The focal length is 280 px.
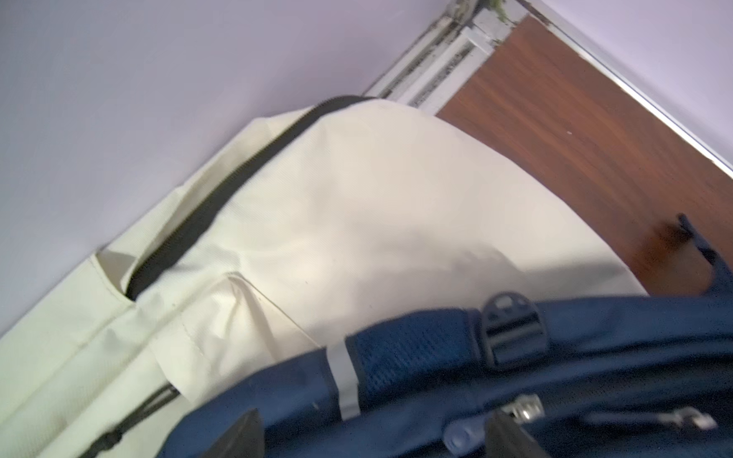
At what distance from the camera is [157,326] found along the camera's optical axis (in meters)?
0.17

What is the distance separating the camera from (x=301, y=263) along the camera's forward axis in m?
0.19

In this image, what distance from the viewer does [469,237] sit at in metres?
0.21

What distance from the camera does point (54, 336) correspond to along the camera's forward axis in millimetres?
168

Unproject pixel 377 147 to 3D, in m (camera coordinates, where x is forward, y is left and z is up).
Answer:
(0.214, -0.009, 0.058)

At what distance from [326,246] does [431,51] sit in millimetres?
218

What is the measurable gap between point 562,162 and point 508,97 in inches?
2.80

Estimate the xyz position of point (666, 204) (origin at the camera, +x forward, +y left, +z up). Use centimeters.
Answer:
(23.3, -25.4, 2.0)

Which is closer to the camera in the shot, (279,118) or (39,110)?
(39,110)

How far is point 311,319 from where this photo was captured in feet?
0.61

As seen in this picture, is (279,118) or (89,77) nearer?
(89,77)

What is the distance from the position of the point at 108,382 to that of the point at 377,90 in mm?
285

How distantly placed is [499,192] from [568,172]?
7.5cm

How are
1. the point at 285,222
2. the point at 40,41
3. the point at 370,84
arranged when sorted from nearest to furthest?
1. the point at 40,41
2. the point at 285,222
3. the point at 370,84

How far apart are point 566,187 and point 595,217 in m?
0.03

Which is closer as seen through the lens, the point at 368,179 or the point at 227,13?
the point at 227,13

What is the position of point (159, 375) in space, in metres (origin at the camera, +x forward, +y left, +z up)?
(0.163, 0.121, -0.080)

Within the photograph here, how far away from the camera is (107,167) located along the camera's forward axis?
0.516 feet

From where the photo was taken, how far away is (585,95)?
255 mm

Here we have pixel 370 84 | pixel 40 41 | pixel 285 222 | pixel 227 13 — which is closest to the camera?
pixel 40 41

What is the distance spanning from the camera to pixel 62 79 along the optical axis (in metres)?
0.12

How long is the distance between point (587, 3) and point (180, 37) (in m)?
0.36

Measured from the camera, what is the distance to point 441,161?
0.22 meters
